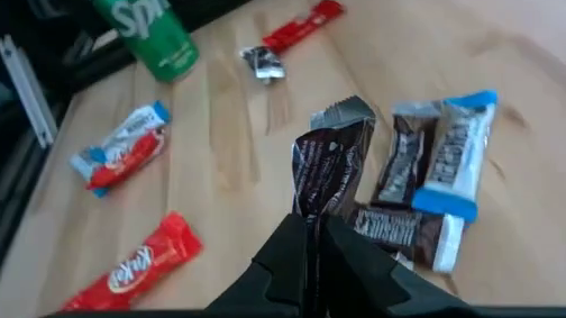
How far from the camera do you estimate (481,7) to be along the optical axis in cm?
30.5

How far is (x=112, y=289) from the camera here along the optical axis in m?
0.241

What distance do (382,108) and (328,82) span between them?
2.58 inches

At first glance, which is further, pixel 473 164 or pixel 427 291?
pixel 473 164

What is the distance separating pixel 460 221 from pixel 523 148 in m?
0.063

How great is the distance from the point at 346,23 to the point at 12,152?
0.491 meters

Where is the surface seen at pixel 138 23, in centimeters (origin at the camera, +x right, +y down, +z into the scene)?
(-15.0, -14.1, 38.7)

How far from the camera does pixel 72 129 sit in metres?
0.484

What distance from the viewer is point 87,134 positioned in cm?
45.6

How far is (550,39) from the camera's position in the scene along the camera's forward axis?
0.253 metres

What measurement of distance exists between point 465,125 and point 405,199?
5.9cm

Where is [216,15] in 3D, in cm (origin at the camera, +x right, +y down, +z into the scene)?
(-9.3, -20.1, 52.0)

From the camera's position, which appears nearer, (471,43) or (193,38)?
(471,43)

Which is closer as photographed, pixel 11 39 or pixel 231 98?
pixel 231 98

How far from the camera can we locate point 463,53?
0.918 ft

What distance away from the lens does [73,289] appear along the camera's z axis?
0.944ft

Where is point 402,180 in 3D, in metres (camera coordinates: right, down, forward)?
(0.072, 0.013, 0.218)

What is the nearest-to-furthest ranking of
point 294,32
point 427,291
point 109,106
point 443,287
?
point 427,291 → point 443,287 → point 294,32 → point 109,106

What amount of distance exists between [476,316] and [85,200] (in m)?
0.391

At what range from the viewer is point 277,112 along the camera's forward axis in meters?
0.327

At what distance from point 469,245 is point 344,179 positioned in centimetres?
11.7

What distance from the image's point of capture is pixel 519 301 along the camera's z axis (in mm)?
163

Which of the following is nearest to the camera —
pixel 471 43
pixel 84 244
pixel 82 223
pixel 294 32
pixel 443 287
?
pixel 443 287
